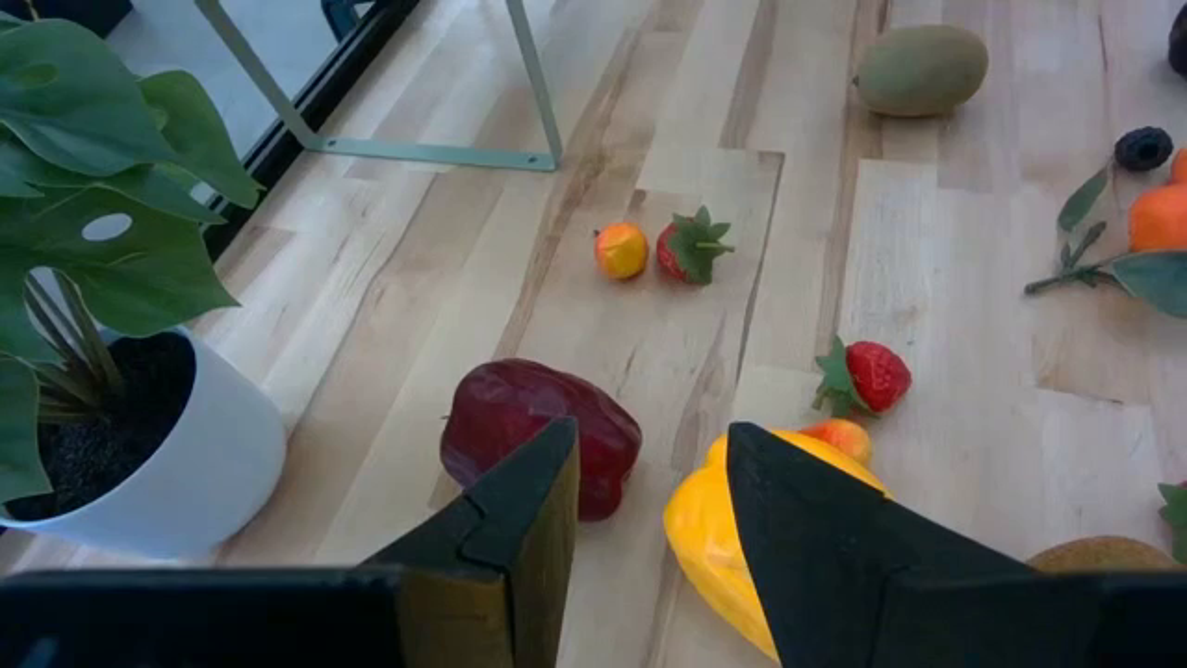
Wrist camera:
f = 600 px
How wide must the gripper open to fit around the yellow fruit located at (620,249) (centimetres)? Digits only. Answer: 2.9
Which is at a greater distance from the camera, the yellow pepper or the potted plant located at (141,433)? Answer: potted plant
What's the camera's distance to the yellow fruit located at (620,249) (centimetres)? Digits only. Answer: 32.7
